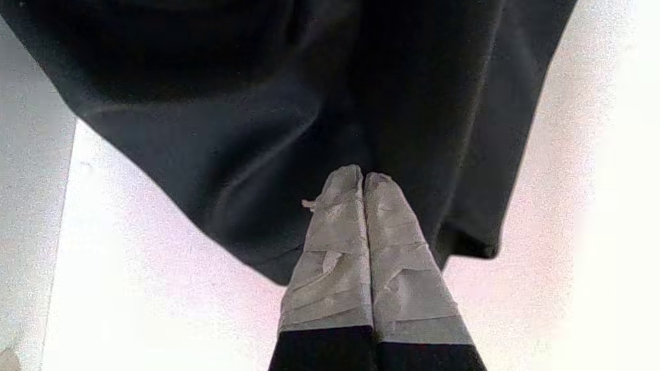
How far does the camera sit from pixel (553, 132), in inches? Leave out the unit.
11.5
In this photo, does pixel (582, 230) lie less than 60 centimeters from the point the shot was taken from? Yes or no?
yes
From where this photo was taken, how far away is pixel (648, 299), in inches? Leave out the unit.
12.4
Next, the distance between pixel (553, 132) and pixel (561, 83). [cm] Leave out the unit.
3.3
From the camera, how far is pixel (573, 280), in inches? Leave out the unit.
11.8
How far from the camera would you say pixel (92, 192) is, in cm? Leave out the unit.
22.8
